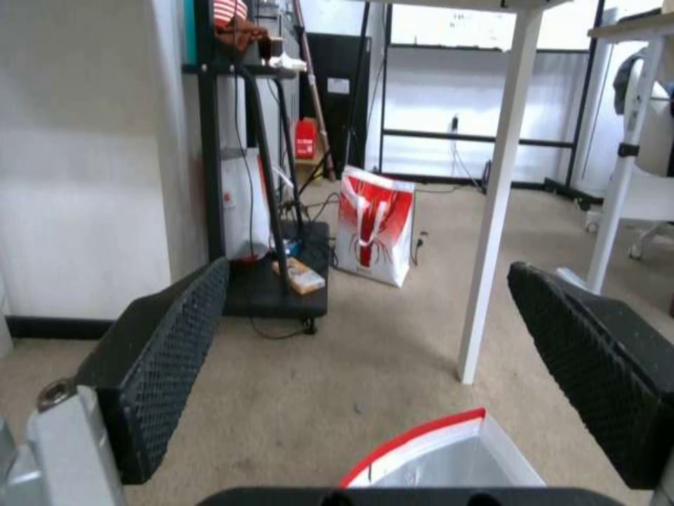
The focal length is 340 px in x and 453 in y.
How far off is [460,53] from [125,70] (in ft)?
8.149

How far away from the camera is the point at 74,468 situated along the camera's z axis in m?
0.056

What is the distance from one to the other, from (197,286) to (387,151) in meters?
2.813

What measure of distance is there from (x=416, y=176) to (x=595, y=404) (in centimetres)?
287.5

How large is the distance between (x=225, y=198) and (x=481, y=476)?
0.886m

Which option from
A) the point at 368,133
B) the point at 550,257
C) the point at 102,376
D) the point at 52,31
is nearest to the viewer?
the point at 102,376

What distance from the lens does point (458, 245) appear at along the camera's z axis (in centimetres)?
172.0

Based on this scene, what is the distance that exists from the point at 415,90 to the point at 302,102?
887mm

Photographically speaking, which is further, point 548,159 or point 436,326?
point 548,159

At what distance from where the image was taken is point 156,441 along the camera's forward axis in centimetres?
7.4

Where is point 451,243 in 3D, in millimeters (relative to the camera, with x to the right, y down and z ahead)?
(577, -40, 1733)

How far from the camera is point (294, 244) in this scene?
1311mm

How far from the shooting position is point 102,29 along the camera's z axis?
2.403ft

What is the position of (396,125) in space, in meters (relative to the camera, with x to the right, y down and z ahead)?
(0.469, -0.781, 2.756)

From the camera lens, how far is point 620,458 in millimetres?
79

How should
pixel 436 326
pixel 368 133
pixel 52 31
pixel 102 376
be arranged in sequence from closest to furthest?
pixel 102 376, pixel 52 31, pixel 436 326, pixel 368 133

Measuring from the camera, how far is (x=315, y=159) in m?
2.466

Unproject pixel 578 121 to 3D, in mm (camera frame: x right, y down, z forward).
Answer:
(1801, -747, 2523)

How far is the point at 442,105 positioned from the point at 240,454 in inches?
101.35

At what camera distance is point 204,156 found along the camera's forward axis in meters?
0.926

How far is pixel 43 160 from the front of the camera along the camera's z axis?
802mm

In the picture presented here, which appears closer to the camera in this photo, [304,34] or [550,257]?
[550,257]

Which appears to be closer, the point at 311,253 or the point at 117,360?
the point at 117,360
